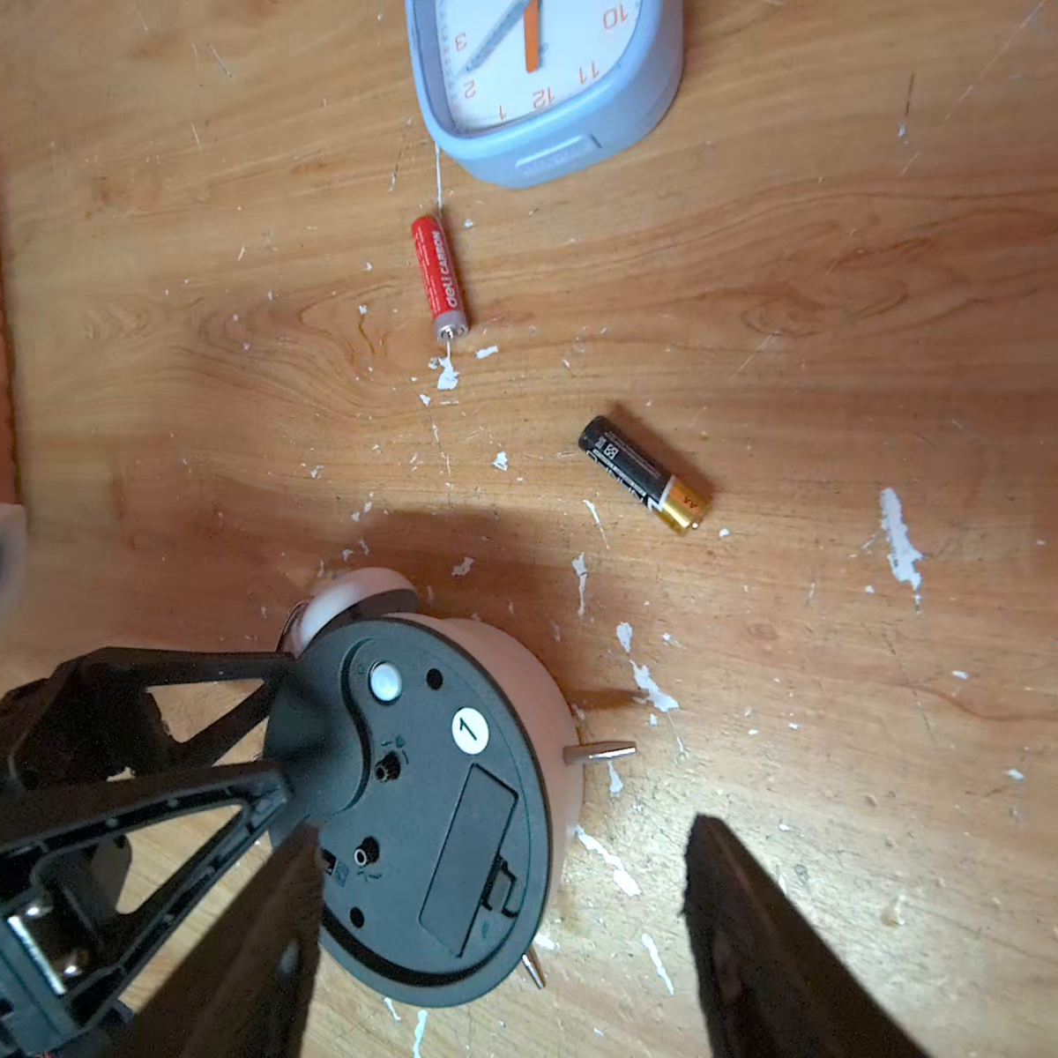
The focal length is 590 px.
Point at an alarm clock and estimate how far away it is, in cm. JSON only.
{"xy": [549, 82], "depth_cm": 20.1}
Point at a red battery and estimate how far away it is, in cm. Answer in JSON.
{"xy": [450, 317], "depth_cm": 24.0}
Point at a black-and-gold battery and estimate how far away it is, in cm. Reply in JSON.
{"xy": [673, 501], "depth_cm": 19.6}
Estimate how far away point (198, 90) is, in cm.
33.4
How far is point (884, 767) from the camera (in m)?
0.179
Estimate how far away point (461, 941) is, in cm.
18.6
